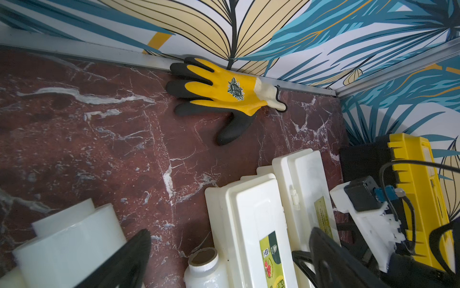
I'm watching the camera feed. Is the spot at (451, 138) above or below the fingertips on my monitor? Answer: above
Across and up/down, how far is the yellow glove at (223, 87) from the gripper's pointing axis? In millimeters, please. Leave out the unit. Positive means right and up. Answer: -10, 42
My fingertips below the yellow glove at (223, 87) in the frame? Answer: yes
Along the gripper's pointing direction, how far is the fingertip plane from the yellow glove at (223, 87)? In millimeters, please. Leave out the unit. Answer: 239
